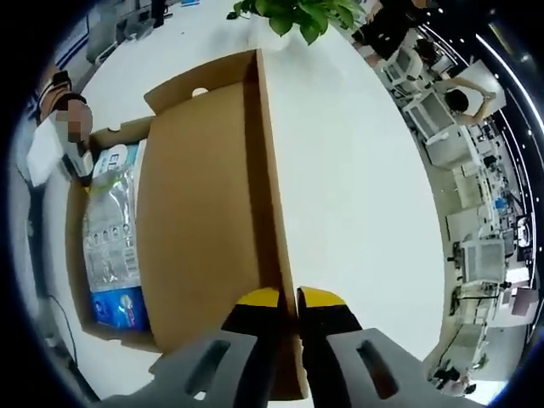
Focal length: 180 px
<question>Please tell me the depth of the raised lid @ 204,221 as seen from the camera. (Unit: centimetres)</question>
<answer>approximately 13.7 cm</answer>
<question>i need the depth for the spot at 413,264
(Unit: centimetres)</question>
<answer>approximately 34.5 cm</answer>
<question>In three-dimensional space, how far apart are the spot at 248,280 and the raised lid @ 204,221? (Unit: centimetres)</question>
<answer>approximately 5.9 cm</answer>
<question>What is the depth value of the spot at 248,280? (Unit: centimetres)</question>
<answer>approximately 12.3 cm</answer>
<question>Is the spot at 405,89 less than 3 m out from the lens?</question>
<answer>yep</answer>
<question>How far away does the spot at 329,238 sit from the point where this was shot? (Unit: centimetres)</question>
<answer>approximately 29.1 cm</answer>
